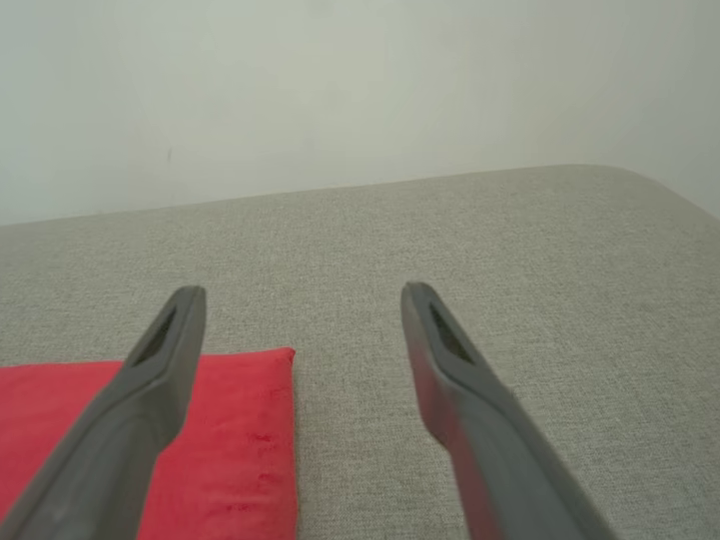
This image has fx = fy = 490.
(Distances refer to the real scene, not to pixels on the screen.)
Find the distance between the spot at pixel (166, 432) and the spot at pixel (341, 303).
0.226 m
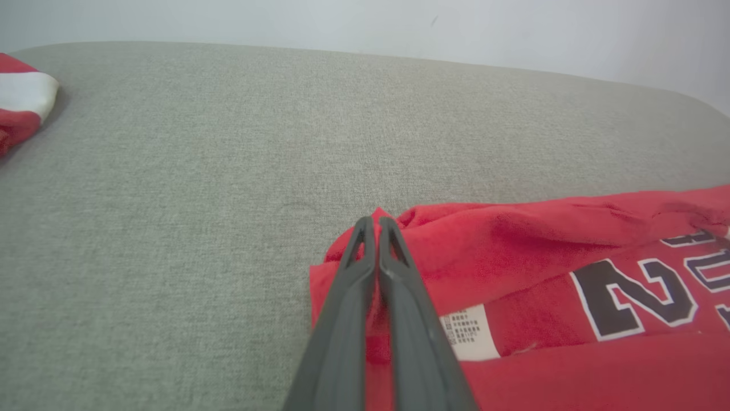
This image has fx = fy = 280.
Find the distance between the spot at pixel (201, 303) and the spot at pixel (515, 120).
0.283 m
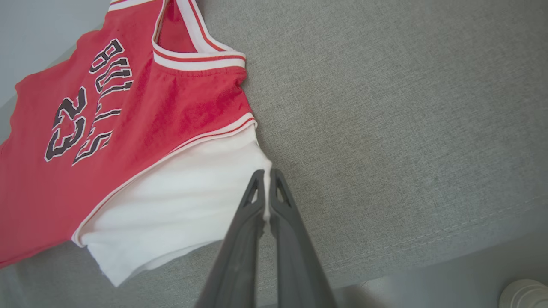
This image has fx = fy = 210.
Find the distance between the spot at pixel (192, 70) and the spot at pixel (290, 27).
0.103 m
